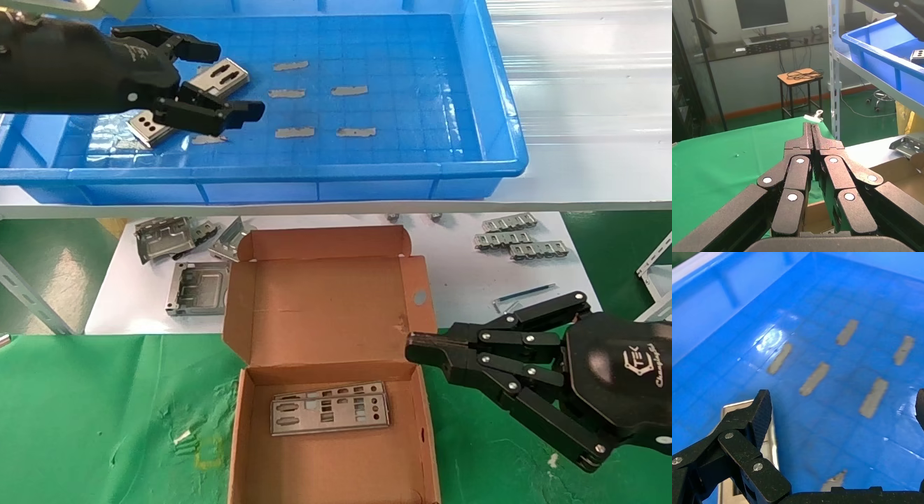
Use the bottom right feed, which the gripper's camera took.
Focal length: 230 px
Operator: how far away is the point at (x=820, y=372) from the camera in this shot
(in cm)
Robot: 26.1 cm, roughly.
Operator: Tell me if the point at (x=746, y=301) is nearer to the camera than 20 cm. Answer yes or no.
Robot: No.
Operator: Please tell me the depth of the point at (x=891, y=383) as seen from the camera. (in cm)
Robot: That's 23.6 cm.
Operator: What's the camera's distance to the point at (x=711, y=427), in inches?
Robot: 9.5 in, roughly.
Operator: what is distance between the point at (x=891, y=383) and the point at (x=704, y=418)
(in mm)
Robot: Around 200 mm, point to point.
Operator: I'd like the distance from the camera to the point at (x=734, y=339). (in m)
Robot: That's 0.311 m.
